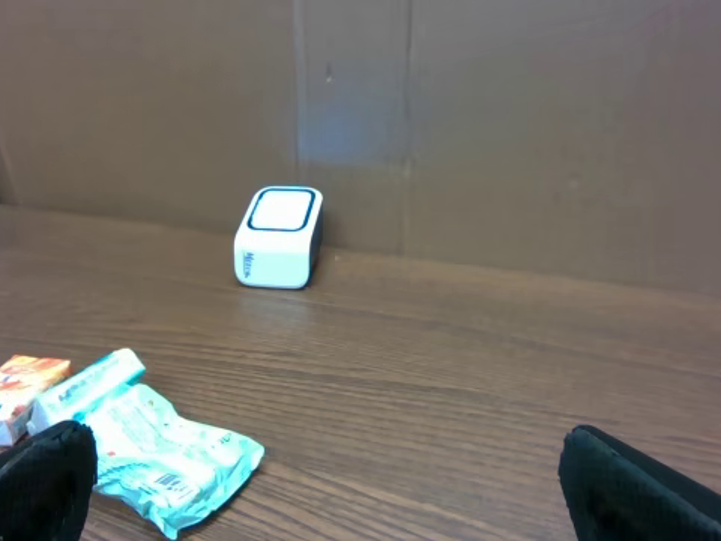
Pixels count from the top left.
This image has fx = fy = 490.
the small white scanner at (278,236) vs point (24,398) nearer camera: point (24,398)
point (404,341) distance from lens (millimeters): 470
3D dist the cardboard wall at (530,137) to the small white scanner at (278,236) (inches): 12
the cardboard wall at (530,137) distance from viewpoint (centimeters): 55
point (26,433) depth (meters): 0.34
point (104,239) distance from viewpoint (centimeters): 71
